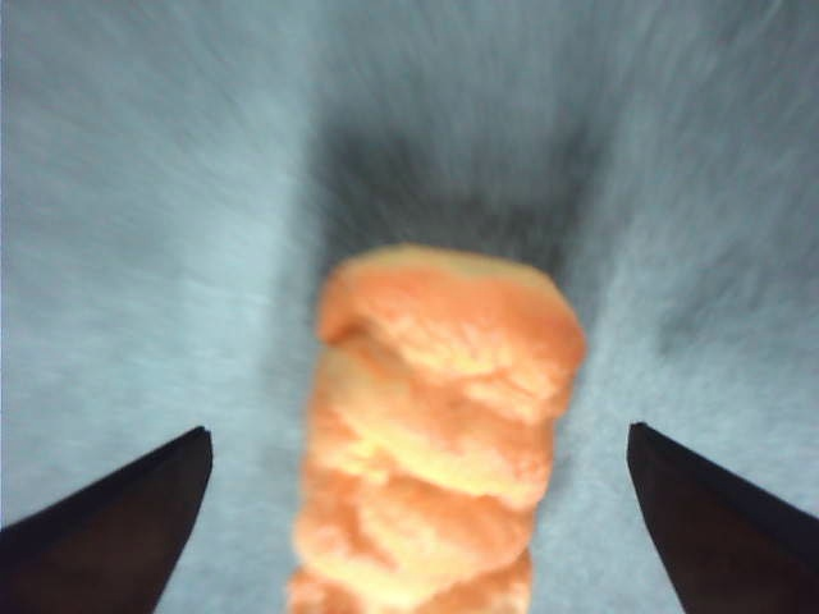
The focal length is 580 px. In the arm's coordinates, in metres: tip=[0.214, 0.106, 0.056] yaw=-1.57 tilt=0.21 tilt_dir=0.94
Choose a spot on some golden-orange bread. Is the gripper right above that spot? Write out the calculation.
Golden-orange bread: pixel (435, 424)
Spot straight below the gripper: (424, 443)
Offset right in the picture ≈ 0.002 m
Offset up in the picture ≈ 0.005 m
Picture right, in the arm's axes = (cos(yaw), sin(yaw)) = (cos(-1.57), sin(-1.57)) = (0.001, -1.000)
Picture up, in the arm's axes = (-sin(yaw), cos(yaw)) = (1.000, 0.001)
Move = offset right × picture right + offset up × picture up = 0.002 × (0.001, -1.000) + 0.005 × (1.000, 0.001) = (0.005, -0.002) m
New position = tip + move = (0.214, 0.106) + (0.005, -0.002) = (0.219, 0.104) m
Length of the move = √(0.005² + (-0.002)²) = 0.005 m
Lined up (within 0.02 m)? 0.005 < 0.02, so yes
